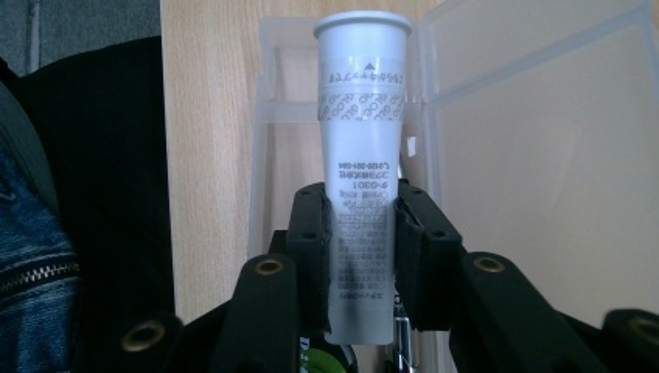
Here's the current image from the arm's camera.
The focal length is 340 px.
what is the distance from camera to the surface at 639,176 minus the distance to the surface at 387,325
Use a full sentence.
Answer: The depth offset of the surface at 639,176 relative to the surface at 387,325 is 6.7cm.
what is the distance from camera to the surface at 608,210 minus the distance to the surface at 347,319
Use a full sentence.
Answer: The depth offset of the surface at 608,210 relative to the surface at 347,319 is 6.5cm.
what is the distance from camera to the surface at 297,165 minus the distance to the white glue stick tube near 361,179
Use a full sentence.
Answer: The depth offset of the surface at 297,165 relative to the white glue stick tube near 361,179 is 7.2cm.
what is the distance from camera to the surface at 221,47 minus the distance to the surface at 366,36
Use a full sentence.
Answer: The depth offset of the surface at 221,47 relative to the surface at 366,36 is 9.1cm.
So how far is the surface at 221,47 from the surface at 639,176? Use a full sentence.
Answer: The distance of the surface at 221,47 from the surface at 639,176 is about 21.3cm.
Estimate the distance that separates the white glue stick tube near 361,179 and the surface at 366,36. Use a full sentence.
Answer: The distance of the white glue stick tube near 361,179 from the surface at 366,36 is about 3.4cm.
